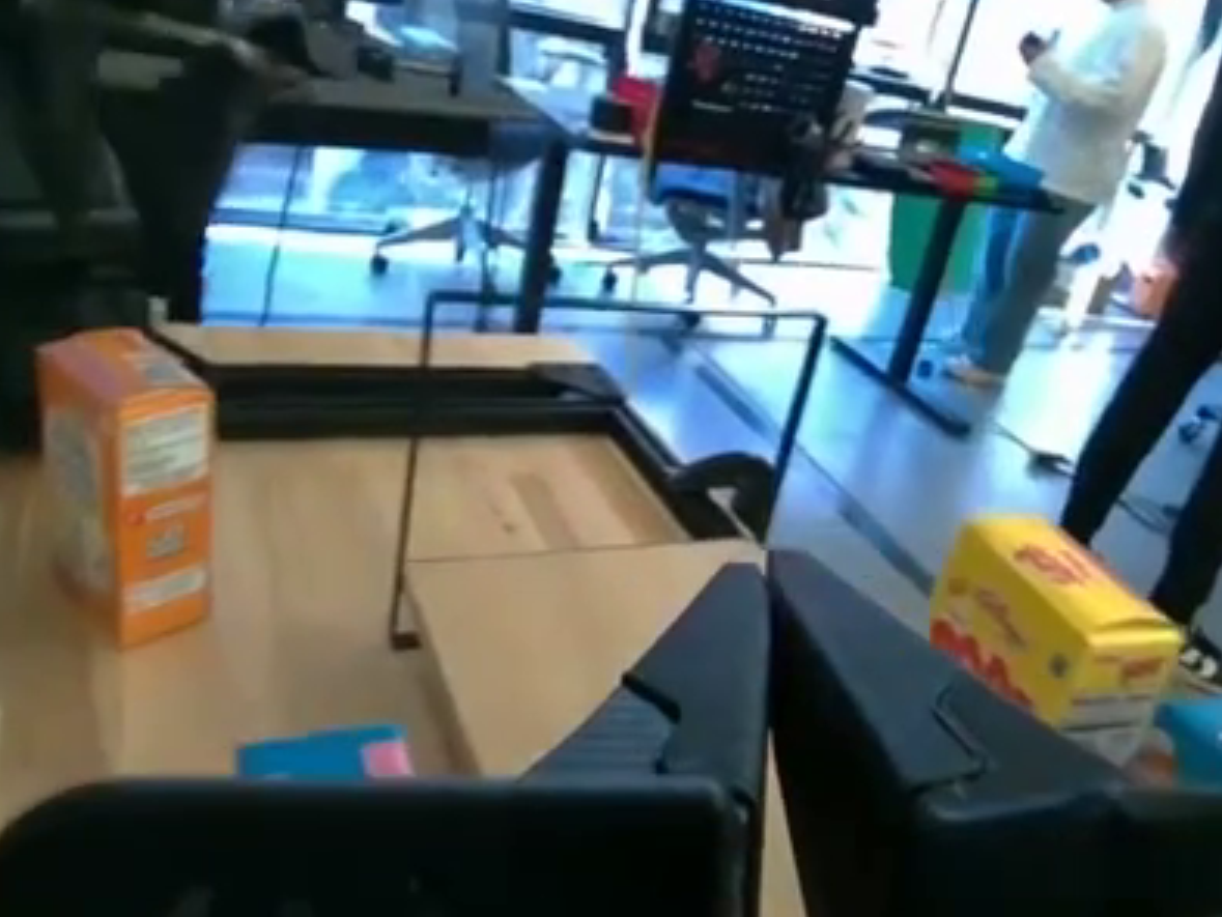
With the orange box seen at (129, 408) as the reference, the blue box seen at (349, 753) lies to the right in the picture.
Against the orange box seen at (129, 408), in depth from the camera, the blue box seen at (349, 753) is closer.
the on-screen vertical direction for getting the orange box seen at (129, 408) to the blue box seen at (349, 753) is down
